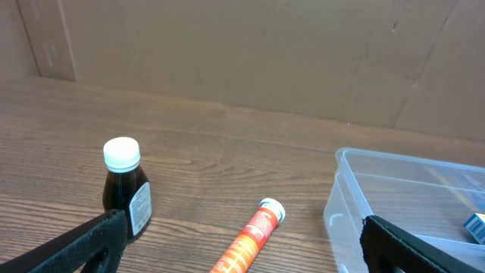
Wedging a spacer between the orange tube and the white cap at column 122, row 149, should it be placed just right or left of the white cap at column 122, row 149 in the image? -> Right.
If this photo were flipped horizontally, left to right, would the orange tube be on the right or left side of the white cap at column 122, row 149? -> Left.
